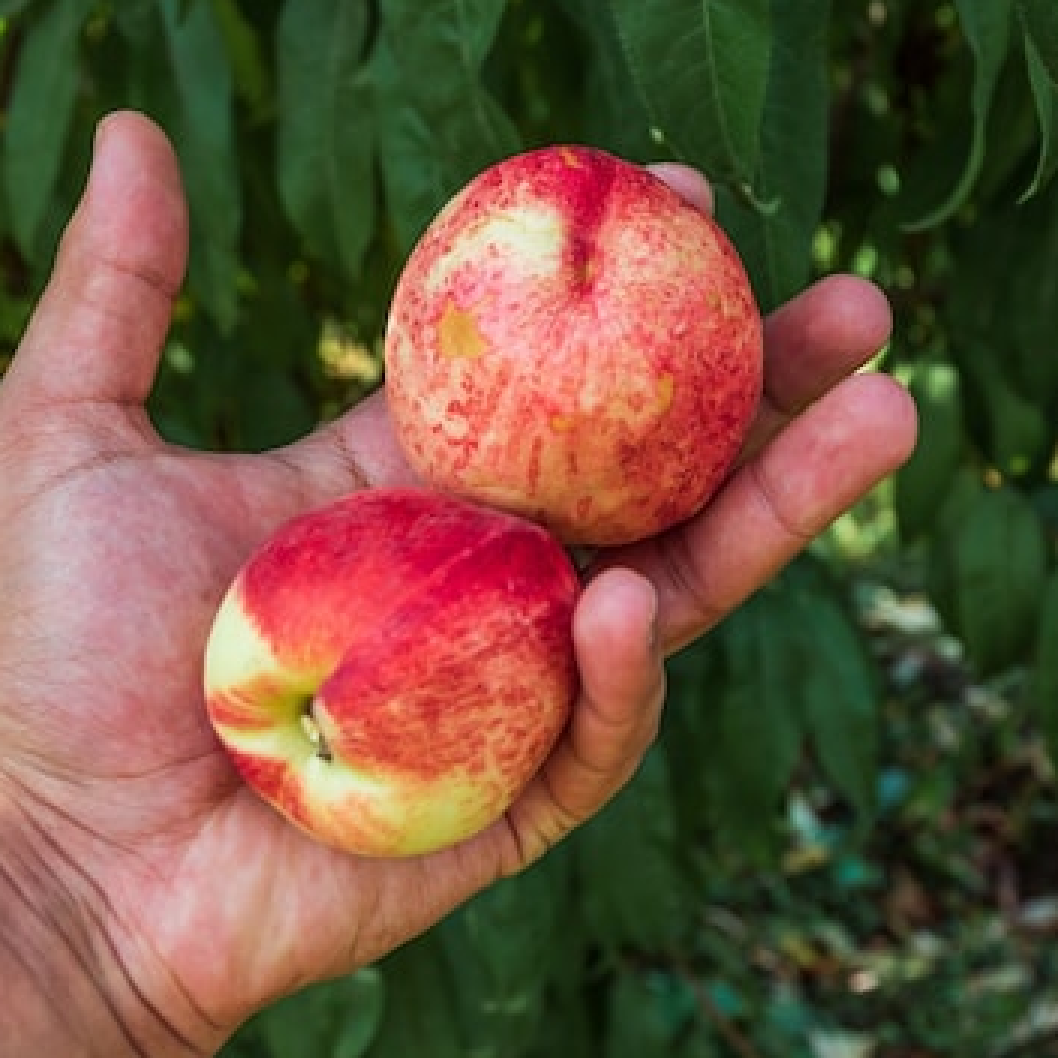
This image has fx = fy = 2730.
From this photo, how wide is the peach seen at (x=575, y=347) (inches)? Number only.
3.0
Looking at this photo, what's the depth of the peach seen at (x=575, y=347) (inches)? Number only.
20.8
